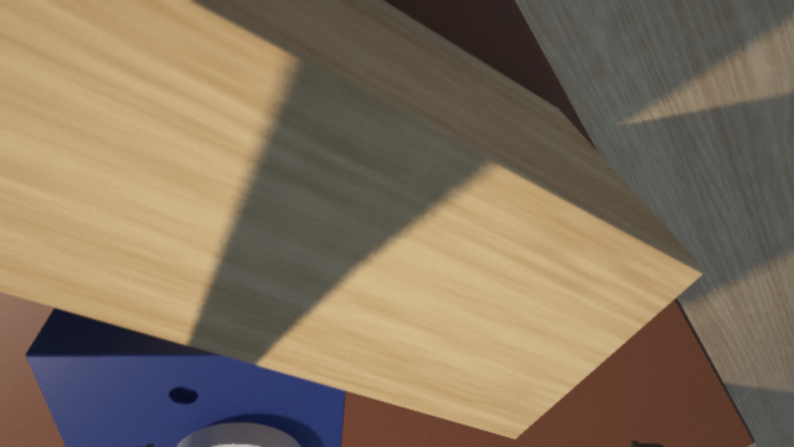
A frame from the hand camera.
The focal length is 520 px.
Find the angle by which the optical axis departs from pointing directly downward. approximately 36 deg
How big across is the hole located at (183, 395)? approximately 0.01 m
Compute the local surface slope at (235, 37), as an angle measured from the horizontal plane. approximately 0 deg
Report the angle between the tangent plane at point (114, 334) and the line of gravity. approximately 0 deg
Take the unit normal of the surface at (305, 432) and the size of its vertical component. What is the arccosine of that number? approximately 0 deg
